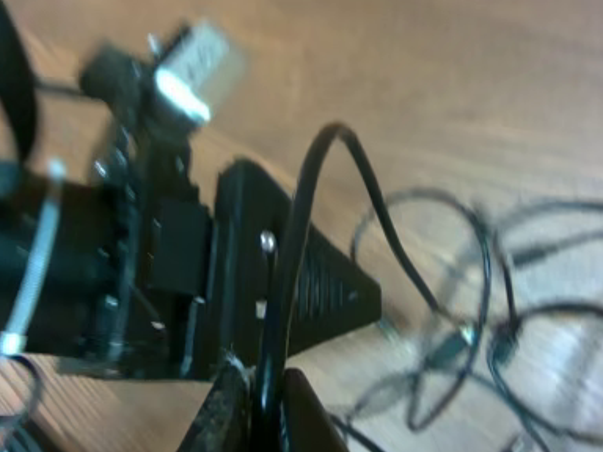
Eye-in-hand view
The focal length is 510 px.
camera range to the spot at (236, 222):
15.1 cm
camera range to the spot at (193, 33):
19.3 cm
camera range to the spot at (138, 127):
17.1 cm
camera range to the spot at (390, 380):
42.7 cm
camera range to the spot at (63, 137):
61.3 cm
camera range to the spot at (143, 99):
17.4 cm
